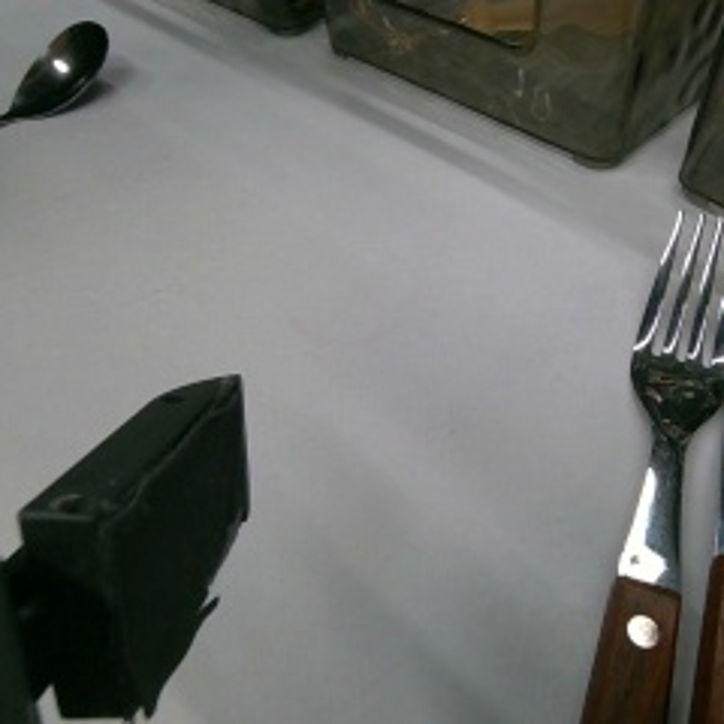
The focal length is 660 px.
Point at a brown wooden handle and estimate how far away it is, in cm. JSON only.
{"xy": [628, 689], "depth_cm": 11.6}
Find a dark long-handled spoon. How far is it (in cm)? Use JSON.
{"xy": [55, 82], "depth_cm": 26.3}
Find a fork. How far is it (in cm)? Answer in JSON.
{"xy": [677, 369], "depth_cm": 16.8}
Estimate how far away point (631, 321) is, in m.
0.18
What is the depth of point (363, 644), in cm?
13.0
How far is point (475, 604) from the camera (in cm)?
13.4
